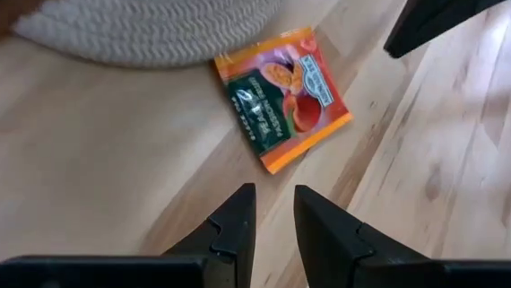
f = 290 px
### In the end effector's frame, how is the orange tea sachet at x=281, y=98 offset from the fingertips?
right: 0.2 inches; up: 1.1 inches; forward: 2.5 inches

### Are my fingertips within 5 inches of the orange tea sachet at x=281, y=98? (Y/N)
Y

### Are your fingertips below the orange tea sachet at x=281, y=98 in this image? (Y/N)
Y

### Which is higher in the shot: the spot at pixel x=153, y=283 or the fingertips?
the fingertips

